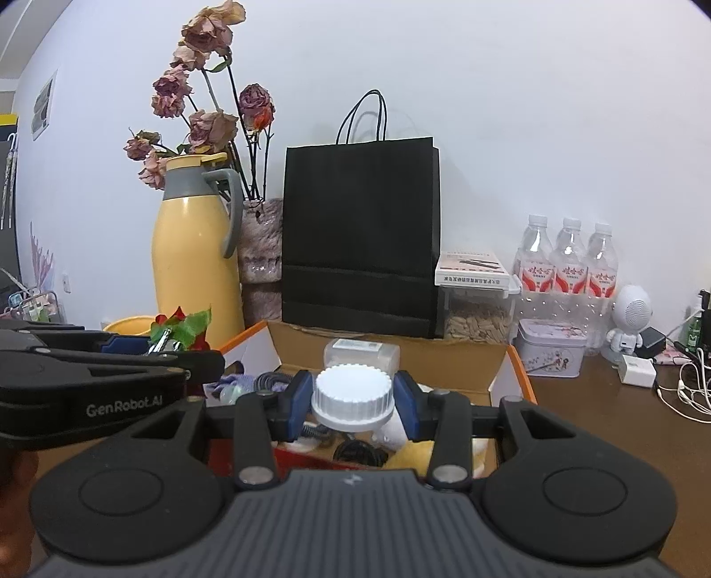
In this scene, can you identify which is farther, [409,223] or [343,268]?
[343,268]

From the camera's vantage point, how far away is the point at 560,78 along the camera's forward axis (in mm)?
402

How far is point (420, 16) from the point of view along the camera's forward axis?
45.2 centimetres

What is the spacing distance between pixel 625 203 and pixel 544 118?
207 mm

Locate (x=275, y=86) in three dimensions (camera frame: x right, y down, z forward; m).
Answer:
(-0.166, -0.447, 0.585)

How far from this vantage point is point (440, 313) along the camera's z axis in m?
0.494

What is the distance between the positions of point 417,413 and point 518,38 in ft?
2.148

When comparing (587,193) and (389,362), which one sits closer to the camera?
(389,362)

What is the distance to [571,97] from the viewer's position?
0.406 meters

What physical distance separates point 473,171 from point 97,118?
1284mm

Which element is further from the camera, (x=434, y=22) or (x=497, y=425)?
(x=434, y=22)

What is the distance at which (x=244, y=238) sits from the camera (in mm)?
544

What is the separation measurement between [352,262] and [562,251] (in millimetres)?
350

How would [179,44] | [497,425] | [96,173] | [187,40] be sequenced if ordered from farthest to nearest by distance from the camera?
[96,173], [179,44], [187,40], [497,425]

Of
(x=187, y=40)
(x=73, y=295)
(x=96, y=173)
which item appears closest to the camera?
(x=187, y=40)

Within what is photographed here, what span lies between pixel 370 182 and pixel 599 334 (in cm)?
46.3

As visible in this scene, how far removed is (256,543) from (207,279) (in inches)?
17.76

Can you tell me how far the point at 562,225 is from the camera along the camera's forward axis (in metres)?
0.479

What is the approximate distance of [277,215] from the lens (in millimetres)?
549

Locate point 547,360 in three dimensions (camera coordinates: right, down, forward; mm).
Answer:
(278, 90, 412)

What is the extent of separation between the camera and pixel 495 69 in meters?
0.442

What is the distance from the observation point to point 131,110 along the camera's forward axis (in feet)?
2.454

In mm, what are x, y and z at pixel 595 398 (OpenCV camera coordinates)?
(327, 136, 347)
